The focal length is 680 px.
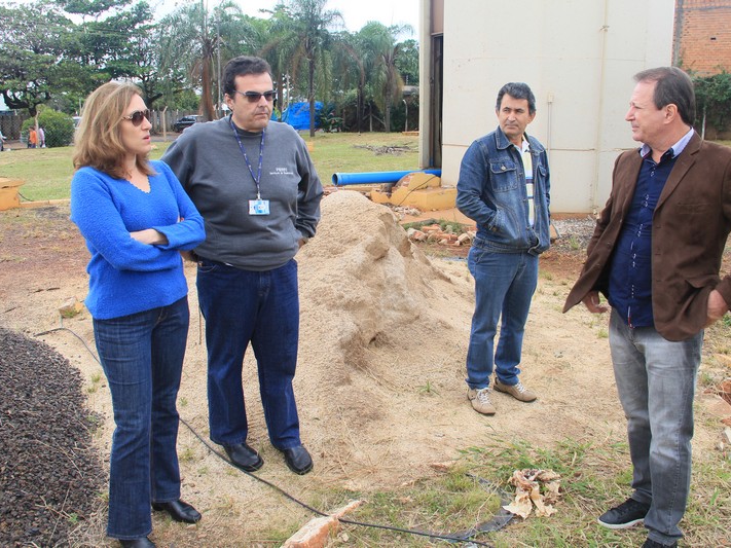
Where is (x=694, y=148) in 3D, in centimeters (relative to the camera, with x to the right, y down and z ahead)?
(123, -47, 255)

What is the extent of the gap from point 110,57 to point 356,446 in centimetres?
4063

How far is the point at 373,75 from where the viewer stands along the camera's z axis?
115 ft

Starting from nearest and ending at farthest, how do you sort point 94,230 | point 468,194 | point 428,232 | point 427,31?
point 94,230 < point 468,194 < point 428,232 < point 427,31

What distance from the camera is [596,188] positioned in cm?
1090

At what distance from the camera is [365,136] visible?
33943mm

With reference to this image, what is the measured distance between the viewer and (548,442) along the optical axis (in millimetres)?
3889

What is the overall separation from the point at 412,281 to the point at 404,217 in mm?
5581

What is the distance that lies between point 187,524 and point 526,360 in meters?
2.97

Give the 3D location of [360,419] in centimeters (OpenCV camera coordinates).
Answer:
(-3, 86, 403)

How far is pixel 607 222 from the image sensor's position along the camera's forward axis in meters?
3.05

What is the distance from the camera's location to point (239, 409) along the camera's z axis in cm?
354

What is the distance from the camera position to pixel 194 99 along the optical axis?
45.8m

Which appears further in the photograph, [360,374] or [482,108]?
[482,108]

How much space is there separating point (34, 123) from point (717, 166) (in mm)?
31279

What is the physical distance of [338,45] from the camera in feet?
106

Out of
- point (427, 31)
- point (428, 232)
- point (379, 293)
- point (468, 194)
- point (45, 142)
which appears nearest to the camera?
point (468, 194)

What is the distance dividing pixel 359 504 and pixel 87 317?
376cm

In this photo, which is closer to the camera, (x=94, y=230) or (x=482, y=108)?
(x=94, y=230)

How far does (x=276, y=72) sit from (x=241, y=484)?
3042 centimetres

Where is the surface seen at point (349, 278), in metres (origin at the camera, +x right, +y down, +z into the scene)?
(-0.12, 0.03, 5.08)

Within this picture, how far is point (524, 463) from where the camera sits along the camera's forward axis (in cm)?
353

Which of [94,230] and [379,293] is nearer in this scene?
[94,230]
